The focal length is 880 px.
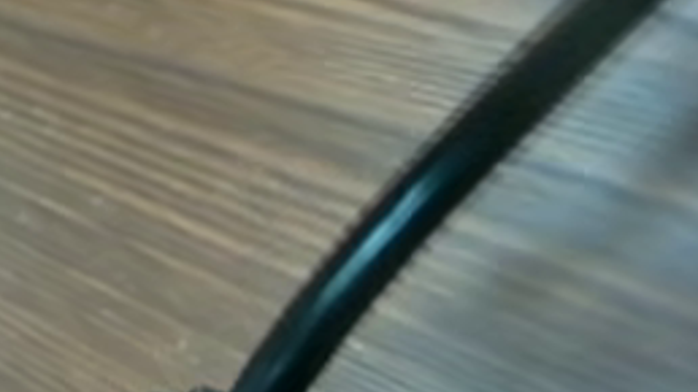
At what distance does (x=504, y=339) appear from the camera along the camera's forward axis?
16.4 centimetres

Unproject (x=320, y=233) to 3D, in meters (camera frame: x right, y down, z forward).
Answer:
(-0.006, 0.007, 0.177)

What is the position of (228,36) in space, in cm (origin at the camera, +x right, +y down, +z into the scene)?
(-2.6, -3.4, 18.2)

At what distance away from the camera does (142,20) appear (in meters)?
0.191

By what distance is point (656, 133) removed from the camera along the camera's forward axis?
0.149 metres

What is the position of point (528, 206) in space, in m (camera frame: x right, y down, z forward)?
(0.031, 0.002, 0.159)

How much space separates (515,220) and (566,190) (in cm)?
1.0

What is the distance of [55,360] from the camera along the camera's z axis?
0.693 ft

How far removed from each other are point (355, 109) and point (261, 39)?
0.084 feet

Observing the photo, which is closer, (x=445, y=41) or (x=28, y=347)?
(x=445, y=41)

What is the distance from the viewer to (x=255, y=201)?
0.183 m

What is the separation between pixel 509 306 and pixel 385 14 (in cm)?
5.8

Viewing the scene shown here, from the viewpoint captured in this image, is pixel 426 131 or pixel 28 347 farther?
pixel 28 347

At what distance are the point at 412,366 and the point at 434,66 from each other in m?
0.057

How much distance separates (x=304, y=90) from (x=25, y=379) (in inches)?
4.23

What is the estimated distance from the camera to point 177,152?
0.190 meters

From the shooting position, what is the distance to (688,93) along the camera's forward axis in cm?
14.7

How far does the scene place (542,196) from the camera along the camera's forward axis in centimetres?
15.8

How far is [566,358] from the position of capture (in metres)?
0.159

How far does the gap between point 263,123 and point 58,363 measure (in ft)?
0.274
